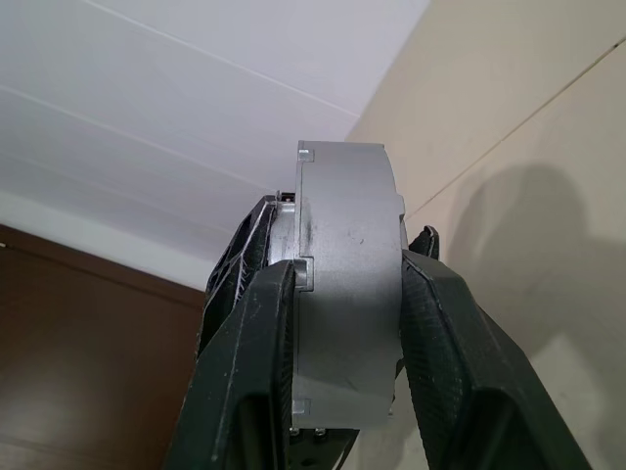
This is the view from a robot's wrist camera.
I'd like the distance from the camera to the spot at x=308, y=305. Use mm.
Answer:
approximately 89 millimetres
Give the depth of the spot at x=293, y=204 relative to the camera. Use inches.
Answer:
approximately 4.5 inches
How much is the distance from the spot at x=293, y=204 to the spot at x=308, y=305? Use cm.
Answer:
approximately 3.7 centimetres
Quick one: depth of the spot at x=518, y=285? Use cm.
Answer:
approximately 17.0 centimetres
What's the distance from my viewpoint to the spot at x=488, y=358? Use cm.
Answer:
approximately 6.2 centimetres
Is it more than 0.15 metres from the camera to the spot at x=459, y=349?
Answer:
no
